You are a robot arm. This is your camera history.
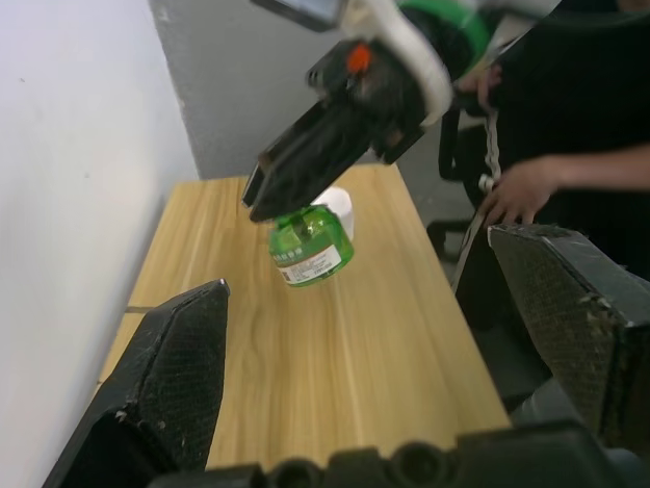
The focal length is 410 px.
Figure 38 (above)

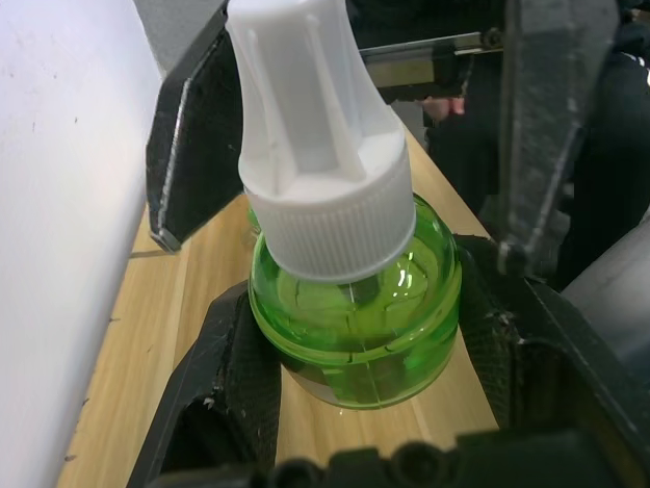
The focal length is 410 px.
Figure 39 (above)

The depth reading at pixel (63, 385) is 27.9 cm.
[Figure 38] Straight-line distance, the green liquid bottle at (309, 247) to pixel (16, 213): 21.9 cm.
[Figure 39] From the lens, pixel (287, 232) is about 6.1 cm away.
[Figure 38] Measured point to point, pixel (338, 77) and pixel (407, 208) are 29.5 cm apart.
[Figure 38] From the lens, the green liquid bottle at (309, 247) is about 21.8 cm away.
